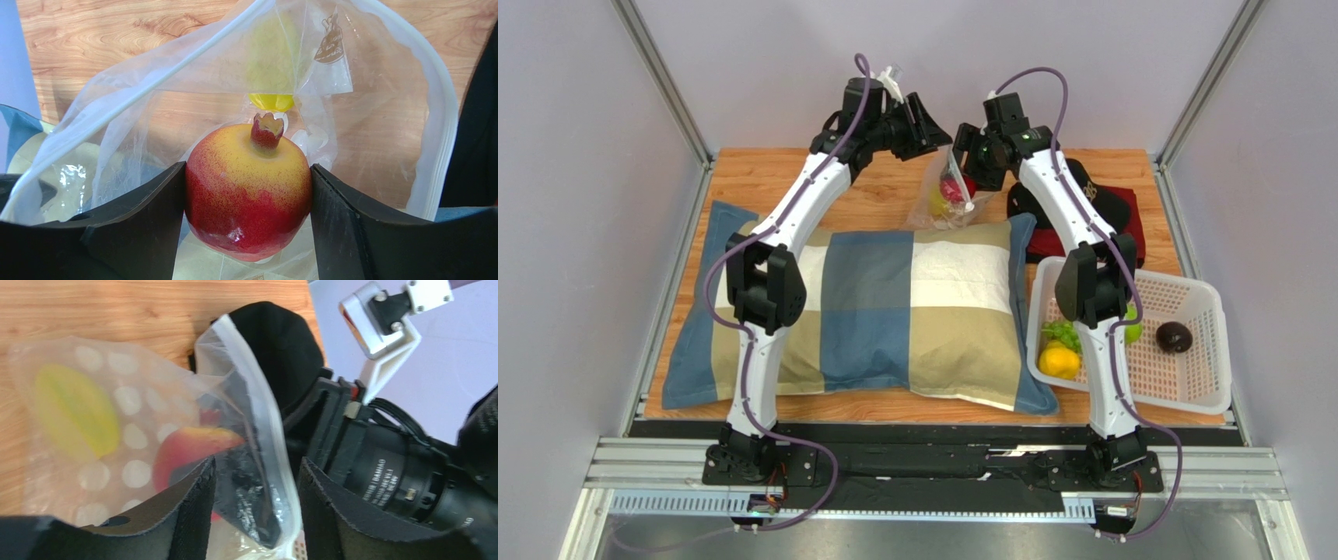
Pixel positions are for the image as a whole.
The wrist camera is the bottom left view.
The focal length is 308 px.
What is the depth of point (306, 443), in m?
0.163
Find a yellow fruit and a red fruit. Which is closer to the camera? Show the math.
Yellow fruit: pixel (76, 410), depth ≈ 31.1 cm
Red fruit: pixel (187, 454), depth ≈ 20.1 cm
Compare the depths: 20.1 < 31.1
Closer: red fruit
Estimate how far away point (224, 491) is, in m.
0.182
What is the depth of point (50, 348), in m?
0.303
